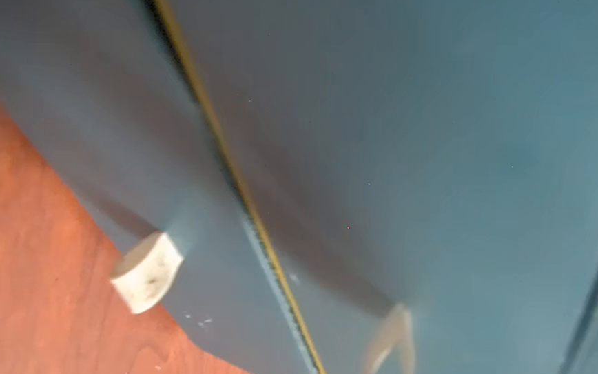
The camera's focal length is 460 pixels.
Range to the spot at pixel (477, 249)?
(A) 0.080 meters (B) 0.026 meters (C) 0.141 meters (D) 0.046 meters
(A)
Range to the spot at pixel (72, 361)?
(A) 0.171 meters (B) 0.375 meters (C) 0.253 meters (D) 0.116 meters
(A)
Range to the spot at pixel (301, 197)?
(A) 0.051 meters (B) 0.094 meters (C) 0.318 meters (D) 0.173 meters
(B)
